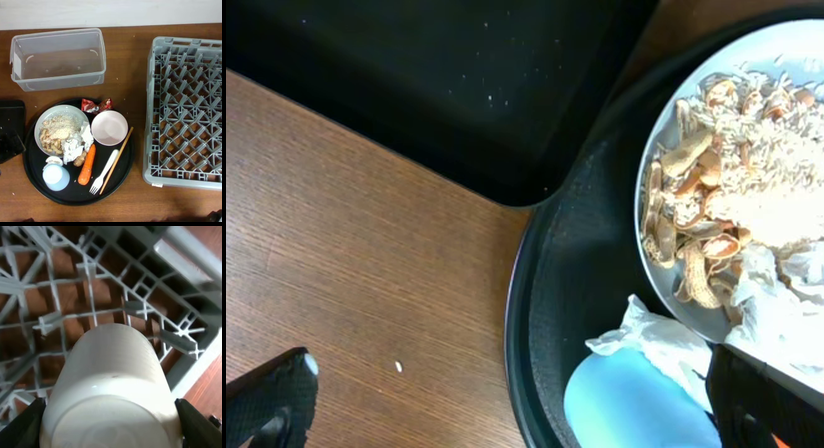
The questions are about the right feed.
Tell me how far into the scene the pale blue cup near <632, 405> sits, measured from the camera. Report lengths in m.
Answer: 0.208m
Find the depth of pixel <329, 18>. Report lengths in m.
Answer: 0.203m
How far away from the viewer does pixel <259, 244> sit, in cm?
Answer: 22.2cm
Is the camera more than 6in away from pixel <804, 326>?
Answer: yes
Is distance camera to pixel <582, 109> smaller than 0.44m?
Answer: yes
